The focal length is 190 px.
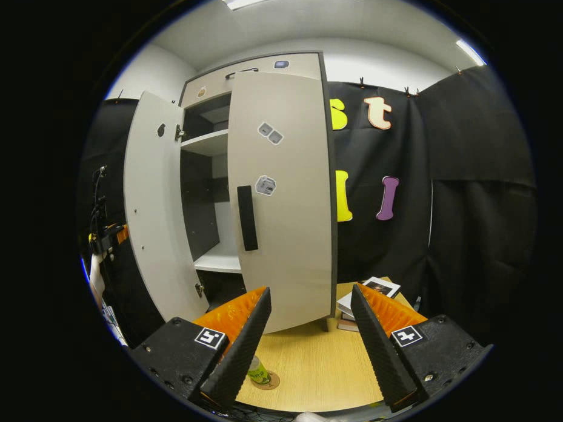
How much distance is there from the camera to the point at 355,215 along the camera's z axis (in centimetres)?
104.5

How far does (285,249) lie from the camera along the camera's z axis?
46.4 centimetres

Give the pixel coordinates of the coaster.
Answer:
(266,381)

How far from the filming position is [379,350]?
56mm

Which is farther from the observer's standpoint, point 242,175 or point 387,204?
point 387,204

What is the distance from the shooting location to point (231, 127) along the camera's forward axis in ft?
1.392

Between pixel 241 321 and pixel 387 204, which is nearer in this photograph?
pixel 241 321

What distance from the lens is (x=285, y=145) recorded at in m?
0.428

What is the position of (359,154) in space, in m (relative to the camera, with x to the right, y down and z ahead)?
(0.460, -0.402, 0.996)

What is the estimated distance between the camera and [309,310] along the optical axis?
48.5cm

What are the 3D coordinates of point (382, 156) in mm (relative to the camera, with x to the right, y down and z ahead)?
(628, -416, 994)

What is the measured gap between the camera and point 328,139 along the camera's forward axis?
427mm

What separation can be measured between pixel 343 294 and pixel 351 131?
3.474ft

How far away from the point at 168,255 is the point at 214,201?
347 millimetres

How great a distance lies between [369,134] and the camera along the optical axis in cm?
97.4

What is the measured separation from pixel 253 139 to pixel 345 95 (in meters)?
1.021

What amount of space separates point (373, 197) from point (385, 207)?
0.366ft

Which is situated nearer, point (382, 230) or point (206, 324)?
point (206, 324)
